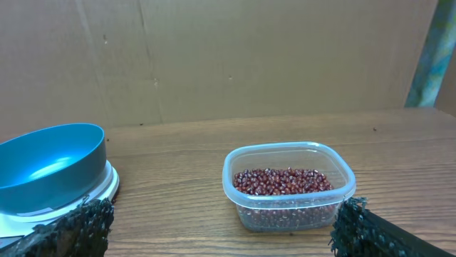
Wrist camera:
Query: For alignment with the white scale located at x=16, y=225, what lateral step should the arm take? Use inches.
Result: 11.0 left
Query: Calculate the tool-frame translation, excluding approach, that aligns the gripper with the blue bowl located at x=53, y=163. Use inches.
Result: 11.8 left and 5.8 down
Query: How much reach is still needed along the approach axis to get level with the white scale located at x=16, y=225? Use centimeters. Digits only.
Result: 15.1
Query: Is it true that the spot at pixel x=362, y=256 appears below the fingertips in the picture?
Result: yes
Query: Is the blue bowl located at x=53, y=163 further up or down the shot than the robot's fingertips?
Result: up
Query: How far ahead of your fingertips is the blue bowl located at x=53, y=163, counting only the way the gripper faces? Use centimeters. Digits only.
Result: 25.8
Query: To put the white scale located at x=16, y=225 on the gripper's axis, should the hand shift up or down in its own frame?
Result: down
